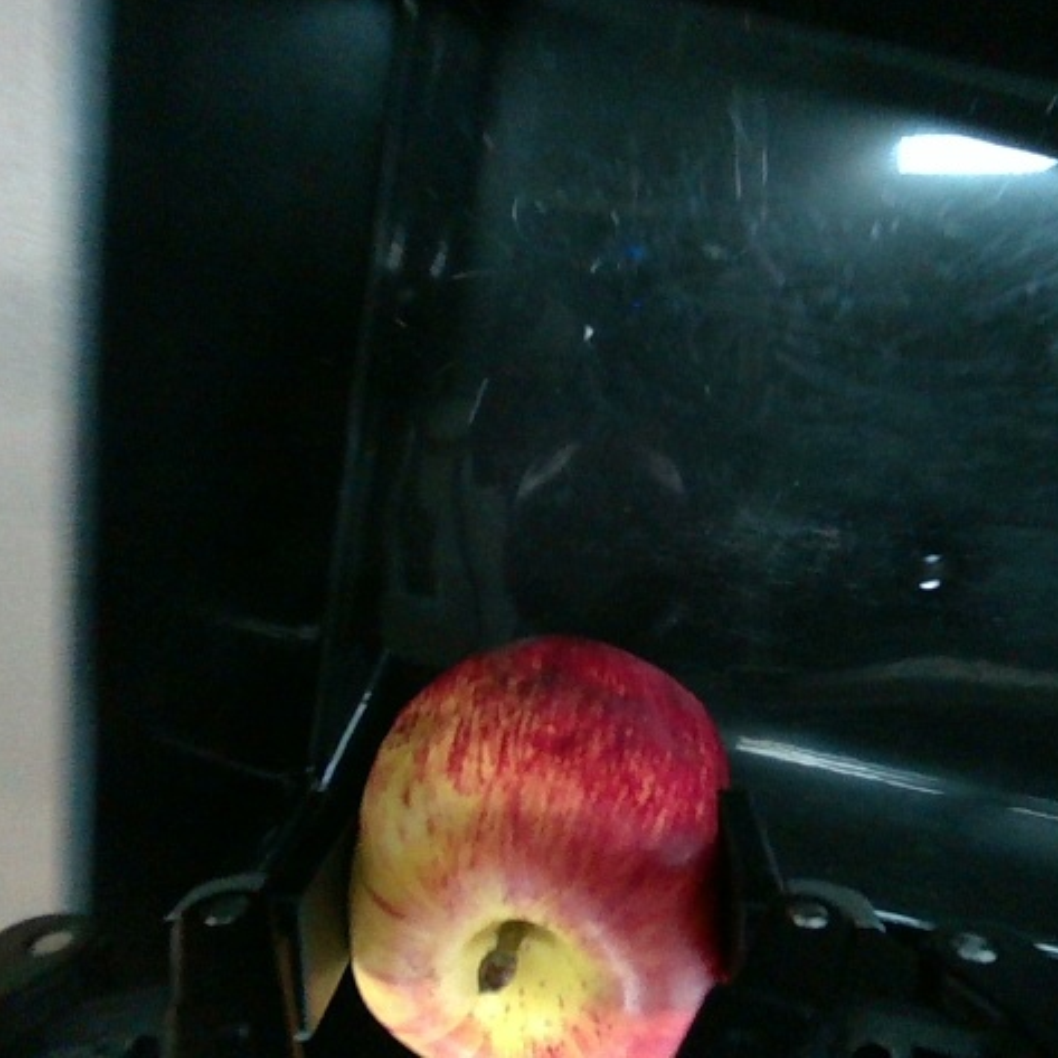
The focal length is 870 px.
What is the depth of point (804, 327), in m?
0.201
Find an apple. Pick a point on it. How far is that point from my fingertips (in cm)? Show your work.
Where the fingertips would meet: pixel (541, 858), depth: about 16.4 cm
Apple: pixel (535, 868), depth: about 12.4 cm
Ahead = object depth - fingertip depth = 12.4 - 16.4 = -4.0 cm
Right of the fingertips: about 0.2 cm
Down from the fingertips: about -1.4 cm
Distance = sqrt(ahead^2 + right^2 + down^2) = sqrt((-4.0)^2 + 0.2^2 + (-1.4)^2) = 4.2 cm
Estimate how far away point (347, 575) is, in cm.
23.0
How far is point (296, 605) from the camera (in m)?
0.209
